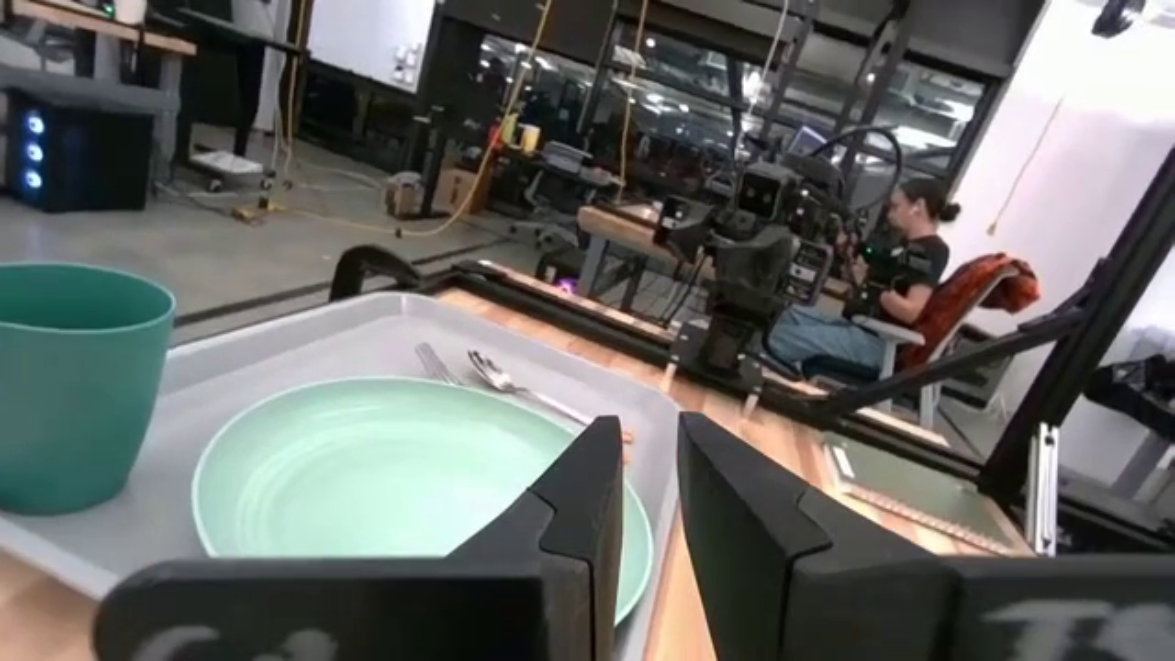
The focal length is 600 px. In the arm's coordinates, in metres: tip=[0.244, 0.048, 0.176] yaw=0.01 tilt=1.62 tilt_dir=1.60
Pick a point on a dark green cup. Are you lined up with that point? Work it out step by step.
Dark green cup: at (87, 314)
Where the gripper would land if lowered vertically: below the picture
Gap right in the picture ≈ -0.242 m
Gap up in the picture ≈ 0.185 m
Picture right, in the arm's axes = (cos(yaw), sin(yaw)) = (cos(0.01), sin(0.01)) = (1.000, 0.010)
Picture up, in the arm's axes = (-sin(yaw), cos(yaw)) = (-0.010, 1.000)
Move = gap right * picture right + gap up * picture up = -0.242 * (1.000, 0.010) + 0.185 * (-0.010, 1.000) = (-0.244, 0.183) m
Goal = tip + move = (0.244, 0.048) + (-0.244, 0.183) = (0.000, 0.231) m
Distance to move = sqrt((-0.244)^2 + 0.183^2) = 0.305 m
Lined up (within 0.02 m)? 0.305 >= 0.02, so no
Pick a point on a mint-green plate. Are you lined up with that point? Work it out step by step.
Mint-green plate: at (369, 467)
Where the gripper would land if lowered vertically: below the picture
Gap right in the picture ≈ -0.101 m
Gap up in the picture ≈ 0.242 m
Picture right, in the arm's axes = (cos(yaw), sin(yaw)) = (cos(0.01), sin(0.01)) = (1.000, 0.010)
Picture up, in the arm's axes = (-sin(yaw), cos(yaw)) = (-0.010, 1.000)
Move = gap right * picture right + gap up * picture up = -0.101 * (1.000, 0.010) + 0.242 * (-0.010, 1.000) = (-0.103, 0.241) m
Goal = tip + move = (0.244, 0.048) + (-0.103, 0.241) = (0.141, 0.289) m
Distance to move = sqrt((-0.103)^2 + 0.241^2) = 0.262 m
Lined up (within 0.02 m)? 0.262 >= 0.02, so no
